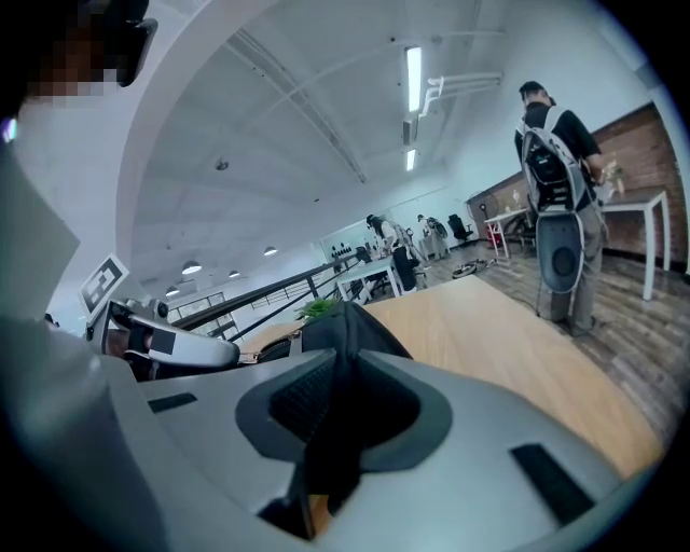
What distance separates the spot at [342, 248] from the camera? It's 5.65 metres away.
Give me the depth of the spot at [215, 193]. About 3.06 metres from the camera.
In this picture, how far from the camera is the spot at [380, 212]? The spot at [380, 212] sits about 5.31 metres away.
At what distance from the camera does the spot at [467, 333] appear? Looks like 0.29 metres.
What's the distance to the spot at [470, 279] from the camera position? About 0.53 metres from the camera.
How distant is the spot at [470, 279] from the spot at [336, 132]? Close to 3.55 metres.
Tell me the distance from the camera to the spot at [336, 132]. Approximately 2.62 metres.
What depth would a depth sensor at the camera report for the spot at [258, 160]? About 2.77 metres from the camera.
